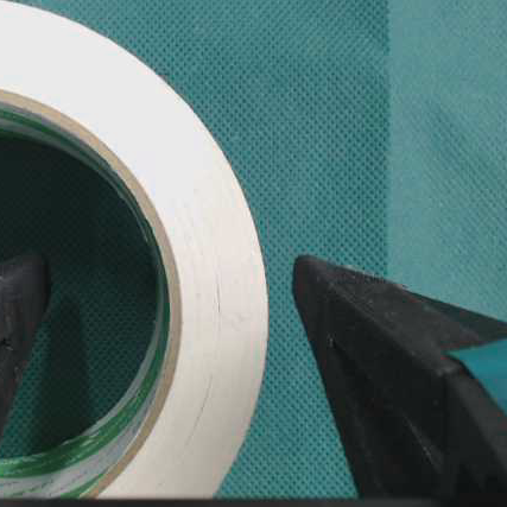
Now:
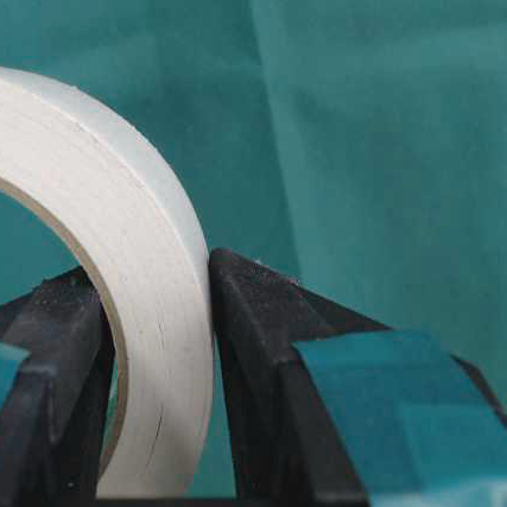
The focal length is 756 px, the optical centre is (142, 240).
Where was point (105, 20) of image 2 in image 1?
out of view
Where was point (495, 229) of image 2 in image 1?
out of view
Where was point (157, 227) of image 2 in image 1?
moved
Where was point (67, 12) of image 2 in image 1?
out of view
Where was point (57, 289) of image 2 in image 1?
on the gripper
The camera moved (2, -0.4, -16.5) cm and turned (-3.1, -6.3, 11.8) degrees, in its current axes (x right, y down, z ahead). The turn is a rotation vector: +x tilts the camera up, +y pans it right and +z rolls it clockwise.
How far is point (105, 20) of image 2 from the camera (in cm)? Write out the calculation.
In image 1: out of view, so can't triangulate
Estimated depth ≈ 33.0 cm
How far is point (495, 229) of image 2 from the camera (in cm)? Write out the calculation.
In image 1: out of view, so can't triangulate
Estimated depth ≈ 32.0 cm
